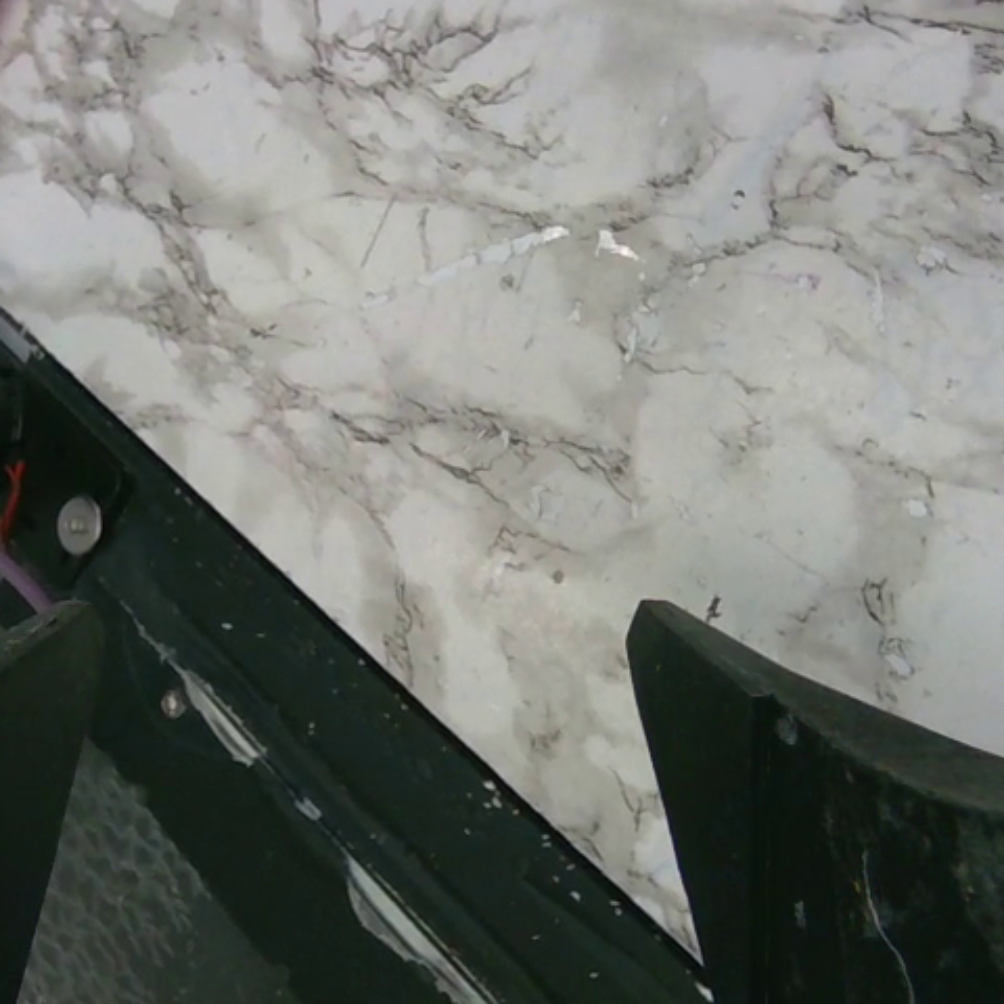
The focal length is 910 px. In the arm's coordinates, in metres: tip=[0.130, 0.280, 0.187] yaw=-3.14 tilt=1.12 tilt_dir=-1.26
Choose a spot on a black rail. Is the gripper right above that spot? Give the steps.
Black rail: pixel (344, 712)
Where the gripper would land: (659, 629)
Gap right in the image ≈ -0.127 m
Gap up in the image ≈ -0.031 m
Image right, in the arm's axes = (cos(yaw), sin(yaw)) = (cos(-3.14), sin(-3.14)) = (-1.000, -0.002)
Image up, in the arm's axes = (-sin(yaw), cos(yaw)) = (0.002, -1.000)
Move = gap right × image right + gap up × image up = -0.127 × (-1.000, -0.002) + (-0.031) × (0.002, -1.000) = (0.127, 0.031) m
Goal = tip + move = (0.130, 0.280) + (0.127, 0.031) = (0.257, 0.311) m
Length of the move = √(0.127² + 0.031²) = 0.131 m
Lined up (within 0.02 m)? 0.131 ≥ 0.02, so no
